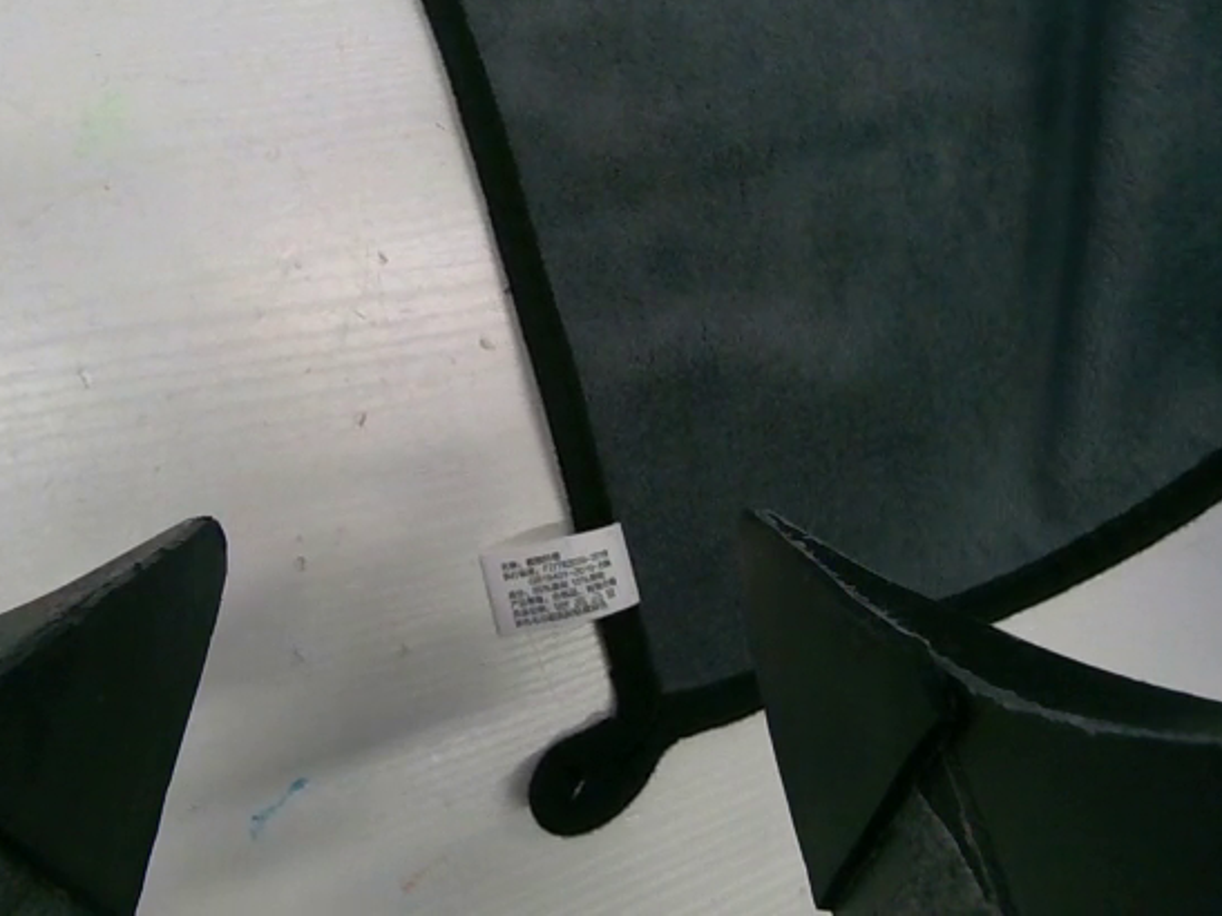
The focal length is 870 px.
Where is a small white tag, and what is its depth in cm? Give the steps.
Position in the image: (566, 579)
Edges: (489, 594), (631, 566)
Span in the image = √((631 − 489)² + (594 − 566)²) = 145 px
True span ≈ 3.8 cm
Depth = focal length × true span / span in the image = 870 × 3.8 / 145 = 22.8 cm
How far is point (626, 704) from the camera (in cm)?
21.9
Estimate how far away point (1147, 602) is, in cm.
27.2
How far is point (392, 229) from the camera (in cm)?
21.6
